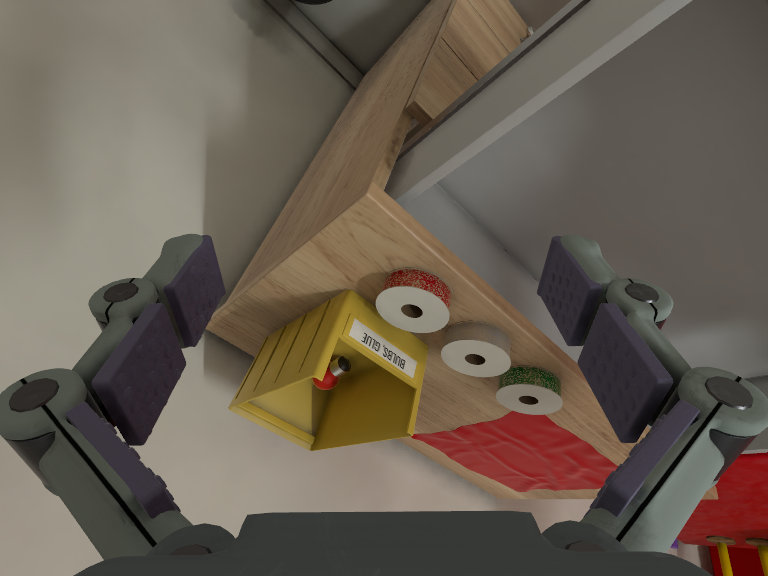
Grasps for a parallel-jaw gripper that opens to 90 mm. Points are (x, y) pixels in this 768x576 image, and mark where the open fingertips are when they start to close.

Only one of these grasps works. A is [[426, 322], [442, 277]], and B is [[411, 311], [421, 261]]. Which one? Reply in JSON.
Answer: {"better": "A", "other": "finger_hits_object"}

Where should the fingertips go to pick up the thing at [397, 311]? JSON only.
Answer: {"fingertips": [[377, 290], [454, 306]]}

